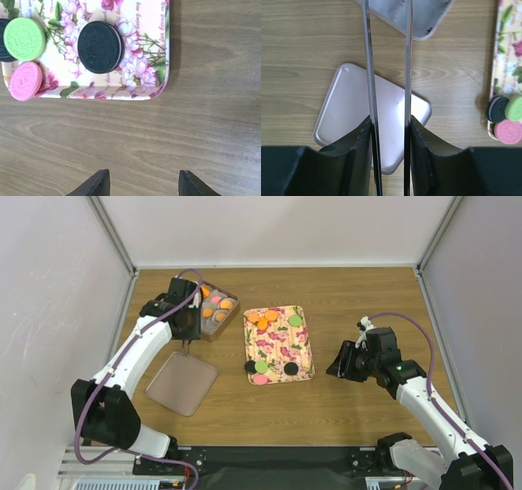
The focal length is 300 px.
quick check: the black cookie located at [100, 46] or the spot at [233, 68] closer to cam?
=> The spot at [233, 68].
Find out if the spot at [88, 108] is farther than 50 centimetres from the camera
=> No.
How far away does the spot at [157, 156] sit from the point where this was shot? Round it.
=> 27 centimetres.
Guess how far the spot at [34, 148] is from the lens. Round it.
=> 37 centimetres.
